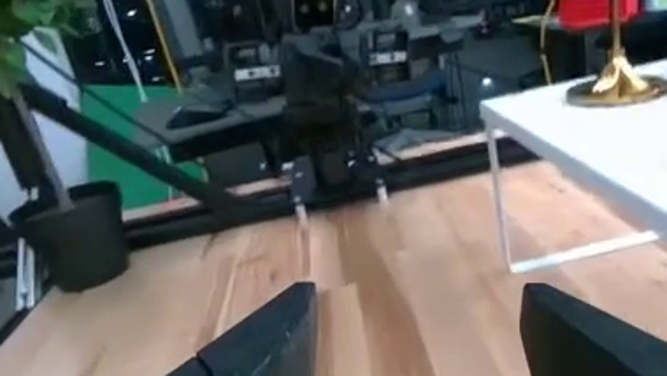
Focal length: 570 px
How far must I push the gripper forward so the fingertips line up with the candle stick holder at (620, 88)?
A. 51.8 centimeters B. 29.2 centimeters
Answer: B
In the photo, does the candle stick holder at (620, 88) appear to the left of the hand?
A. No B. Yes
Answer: A
